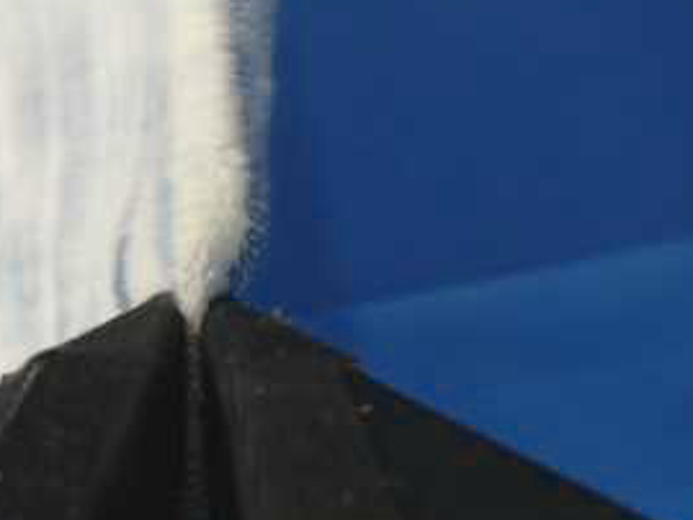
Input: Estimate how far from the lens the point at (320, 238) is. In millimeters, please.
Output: About 299 mm
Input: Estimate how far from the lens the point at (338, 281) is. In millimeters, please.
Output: About 296 mm
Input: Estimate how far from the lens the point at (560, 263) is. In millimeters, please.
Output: About 296 mm
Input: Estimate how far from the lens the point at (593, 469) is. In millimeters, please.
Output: About 283 mm
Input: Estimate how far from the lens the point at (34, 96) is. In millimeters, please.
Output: About 305 mm
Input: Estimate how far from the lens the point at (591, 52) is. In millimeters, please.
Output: About 309 mm
